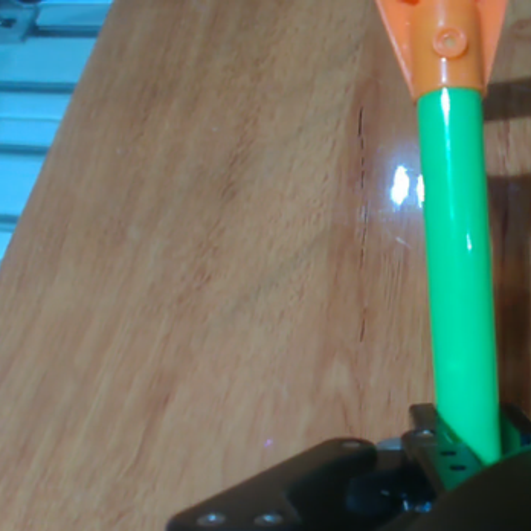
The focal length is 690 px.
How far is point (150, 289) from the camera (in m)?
0.34
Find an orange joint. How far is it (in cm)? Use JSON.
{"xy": [443, 31], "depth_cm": 17.2}
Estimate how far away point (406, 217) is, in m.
0.33
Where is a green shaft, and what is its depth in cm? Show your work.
Location: (449, 107)
Edge pixels: (429, 278), (490, 274)
Apparent size = sqrt((490 - 429)^2 + (278 - 274)^2) = 61 px
Real size ≈ 1.5 cm
Distance from the camera = focal length * real size / apparent size = 690 * 1.5 / 61 = 17.0 cm
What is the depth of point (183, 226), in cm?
34.8
